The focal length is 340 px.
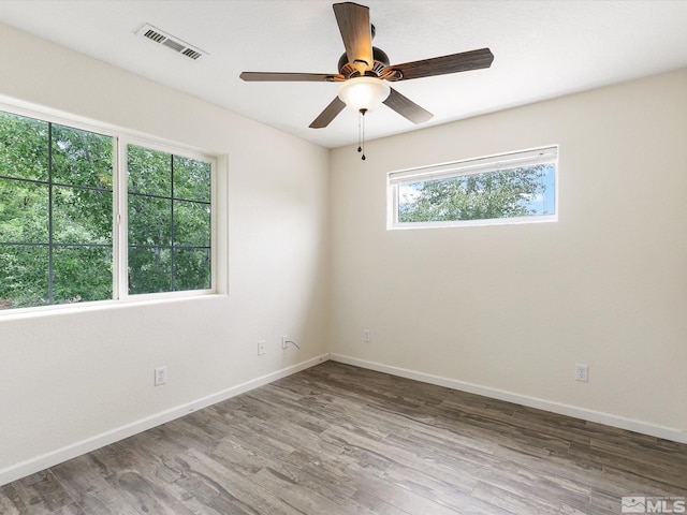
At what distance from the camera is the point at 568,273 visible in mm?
2645

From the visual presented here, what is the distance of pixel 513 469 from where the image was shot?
6.52 feet

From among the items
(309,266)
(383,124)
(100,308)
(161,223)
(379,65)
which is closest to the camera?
(379,65)

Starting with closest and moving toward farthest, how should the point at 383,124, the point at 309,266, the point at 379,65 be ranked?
the point at 379,65, the point at 383,124, the point at 309,266

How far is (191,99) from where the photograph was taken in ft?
8.80

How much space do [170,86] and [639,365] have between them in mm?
3901

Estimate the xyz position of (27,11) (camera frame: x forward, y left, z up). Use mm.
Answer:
(1735, 1599, 1246)

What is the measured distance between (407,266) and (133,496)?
8.76ft

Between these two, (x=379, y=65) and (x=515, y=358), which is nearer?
(x=379, y=65)

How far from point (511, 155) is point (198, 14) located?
250cm

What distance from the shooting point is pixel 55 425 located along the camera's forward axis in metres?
2.02

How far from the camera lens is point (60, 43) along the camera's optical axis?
201cm

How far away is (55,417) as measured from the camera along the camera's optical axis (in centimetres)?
202

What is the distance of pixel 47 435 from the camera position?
1.99 meters

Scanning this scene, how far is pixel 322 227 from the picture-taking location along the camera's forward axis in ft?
13.0

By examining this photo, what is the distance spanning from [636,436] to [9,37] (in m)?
4.52

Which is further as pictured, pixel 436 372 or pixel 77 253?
pixel 436 372

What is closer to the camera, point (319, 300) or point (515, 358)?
point (515, 358)

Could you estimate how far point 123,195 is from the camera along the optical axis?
2.41m

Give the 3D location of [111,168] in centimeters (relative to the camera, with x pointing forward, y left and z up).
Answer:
(238, 161, 61)

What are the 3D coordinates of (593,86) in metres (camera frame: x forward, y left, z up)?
(2.46, -1.79, 1.23)

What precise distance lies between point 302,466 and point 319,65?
2463 millimetres

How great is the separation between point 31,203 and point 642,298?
399 cm
